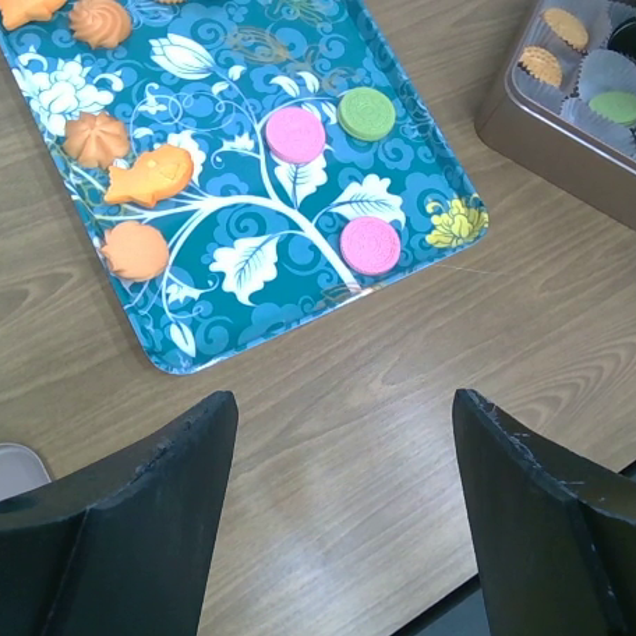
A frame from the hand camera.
- If the image were flipped vertically, which would be further left, the pink cookie at (370, 240) or the green cookie at (621, 108)?
- the pink cookie
- On the horizontal interval spanning the centers of the pink cookie at (370, 240) and the green cookie at (621, 108), which end, left or right, is the pink cookie at (370, 240) at?
- left
- Turning the image 90 degrees clockwise, in which half would the tray at (194, 82) land, top or bottom?
- top
